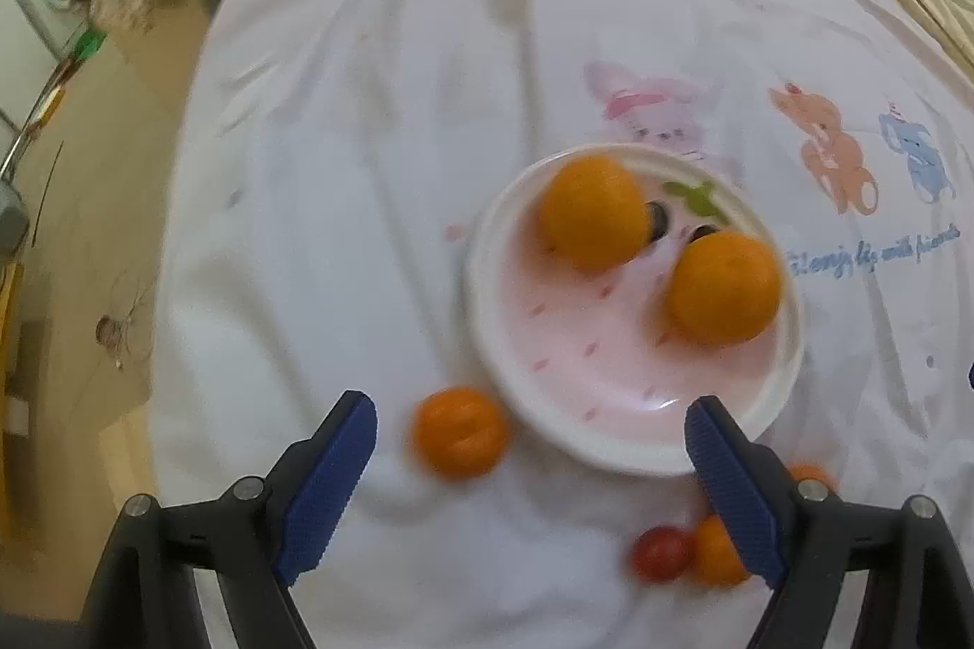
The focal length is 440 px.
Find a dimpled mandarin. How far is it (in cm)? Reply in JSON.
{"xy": [595, 222], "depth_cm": 21.9}
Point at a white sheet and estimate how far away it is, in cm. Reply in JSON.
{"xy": [422, 27], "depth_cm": 29.6}
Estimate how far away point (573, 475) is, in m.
0.201
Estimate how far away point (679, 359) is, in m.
0.236
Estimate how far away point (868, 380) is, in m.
0.230
